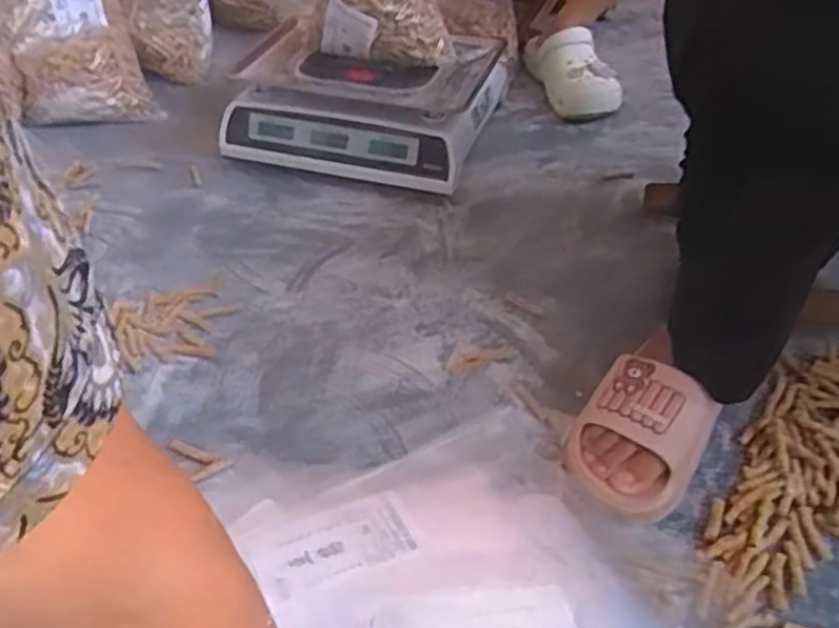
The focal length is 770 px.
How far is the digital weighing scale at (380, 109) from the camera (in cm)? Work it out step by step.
Endpoints: (234, 69), (493, 113)
Physical span ≈ 38.2 cm
Span in pixels = √((493 − 234)² + (113 − 69)²) = 263 px
Depth = focal length × physical span ÷ span in pixels = 770 × 38.2 ÷ 263 = 111.8 cm
